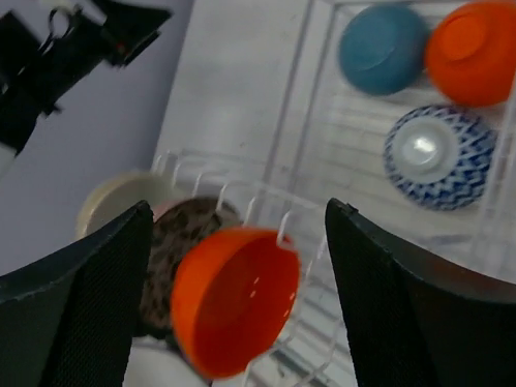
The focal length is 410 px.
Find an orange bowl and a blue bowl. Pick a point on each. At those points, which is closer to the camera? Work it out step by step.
Orange bowl: pixel (234, 291), depth ≈ 31.5 cm
Blue bowl: pixel (384, 40), depth ≈ 46.2 cm
Comparison: 31.5 < 46.2
Answer: orange bowl
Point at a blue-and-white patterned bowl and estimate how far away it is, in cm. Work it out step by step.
Location: (438, 148)
Opposite edges: (424, 206), (450, 105)
Size in the image = √((450 - 424)² + (206 - 105)²) = 104 px
True size ≈ 10.5 cm
Distance from the camera = focal length × true size / size in the image = 410 × 10.5 / 104 = 41.4 cm
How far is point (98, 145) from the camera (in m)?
0.887
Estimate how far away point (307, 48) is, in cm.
66.0
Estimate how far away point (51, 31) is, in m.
0.538
